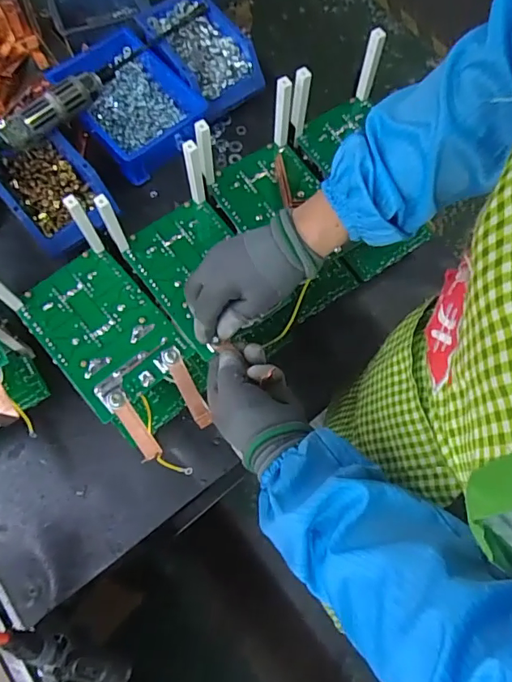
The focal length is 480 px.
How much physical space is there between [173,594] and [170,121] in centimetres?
99.8

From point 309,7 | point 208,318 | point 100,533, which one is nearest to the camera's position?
point 208,318

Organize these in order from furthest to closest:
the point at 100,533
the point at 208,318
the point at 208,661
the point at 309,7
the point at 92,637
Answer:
the point at 309,7 → the point at 208,661 → the point at 92,637 → the point at 100,533 → the point at 208,318

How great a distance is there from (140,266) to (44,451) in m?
0.254

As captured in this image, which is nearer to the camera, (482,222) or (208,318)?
(482,222)

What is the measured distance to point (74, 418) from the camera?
586mm

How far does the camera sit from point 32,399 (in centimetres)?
55.3

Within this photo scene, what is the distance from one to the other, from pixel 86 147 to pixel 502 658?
758 mm

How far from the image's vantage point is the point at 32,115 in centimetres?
59.4

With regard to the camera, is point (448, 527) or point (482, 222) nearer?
point (482, 222)

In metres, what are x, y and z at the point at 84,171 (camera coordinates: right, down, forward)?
(-0.224, -0.222, 0.632)

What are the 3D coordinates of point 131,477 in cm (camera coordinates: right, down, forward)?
(-14.6, 16.1, 56.8)

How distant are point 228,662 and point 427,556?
3.232 ft

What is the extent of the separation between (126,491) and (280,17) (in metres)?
1.733

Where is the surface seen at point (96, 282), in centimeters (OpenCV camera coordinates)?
(-16.8, -6.2, 50.6)

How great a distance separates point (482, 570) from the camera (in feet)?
0.972

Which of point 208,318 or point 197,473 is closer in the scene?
point 208,318

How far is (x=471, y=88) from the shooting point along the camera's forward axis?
12.70 inches

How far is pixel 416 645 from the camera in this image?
0.269 meters

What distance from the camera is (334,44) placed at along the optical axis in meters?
1.611

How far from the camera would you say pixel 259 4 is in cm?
168.2

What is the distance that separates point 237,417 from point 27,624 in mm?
349

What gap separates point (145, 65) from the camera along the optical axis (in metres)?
0.711
